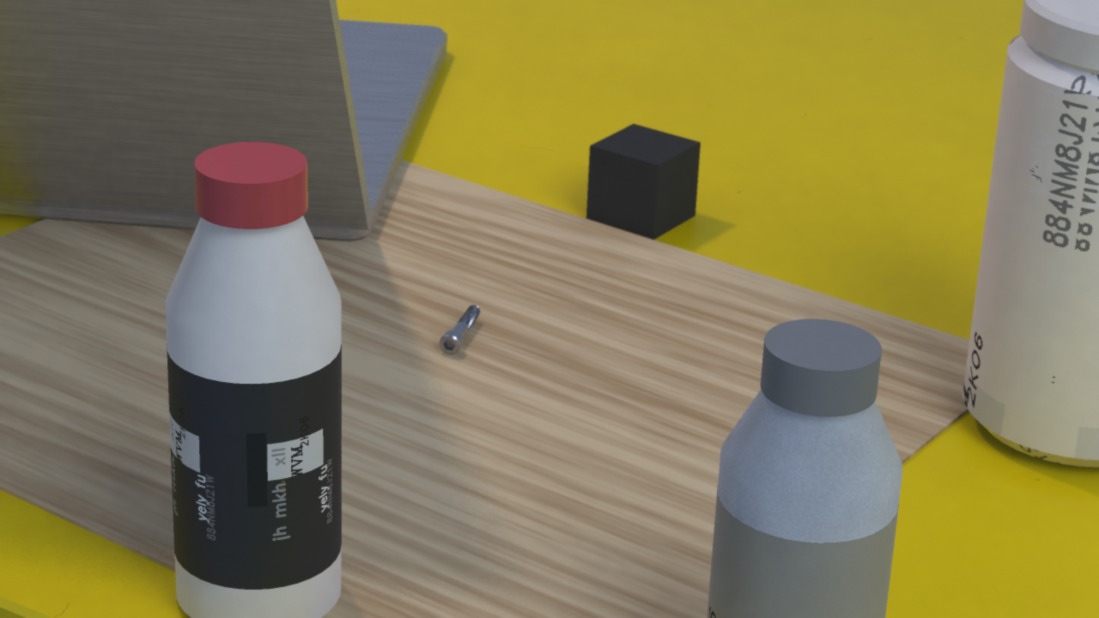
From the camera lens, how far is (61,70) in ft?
2.697

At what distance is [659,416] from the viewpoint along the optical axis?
779 mm

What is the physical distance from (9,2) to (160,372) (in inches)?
5.41

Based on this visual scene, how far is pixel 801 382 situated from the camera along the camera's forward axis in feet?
1.892

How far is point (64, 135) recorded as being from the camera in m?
0.858

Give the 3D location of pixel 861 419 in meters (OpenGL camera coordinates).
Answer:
(0.079, -0.028, -0.584)

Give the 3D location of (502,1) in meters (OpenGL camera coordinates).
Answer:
(-0.024, 0.159, -1.188)

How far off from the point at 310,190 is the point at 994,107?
362mm

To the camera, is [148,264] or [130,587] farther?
[148,264]

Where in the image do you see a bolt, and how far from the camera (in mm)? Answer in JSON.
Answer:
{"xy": [458, 331], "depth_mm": 819}

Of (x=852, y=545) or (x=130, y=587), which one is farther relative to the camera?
(x=130, y=587)

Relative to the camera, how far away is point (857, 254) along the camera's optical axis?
91.2 centimetres

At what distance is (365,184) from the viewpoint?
2.885ft

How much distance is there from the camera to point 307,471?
0.635m

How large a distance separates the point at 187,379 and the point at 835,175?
0.433m

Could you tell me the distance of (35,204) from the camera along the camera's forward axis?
0.904m

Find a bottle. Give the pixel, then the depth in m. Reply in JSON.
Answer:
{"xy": [808, 483], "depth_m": 0.580}

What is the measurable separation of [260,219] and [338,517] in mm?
99

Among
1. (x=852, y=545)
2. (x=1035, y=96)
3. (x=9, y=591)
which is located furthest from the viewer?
(x=1035, y=96)
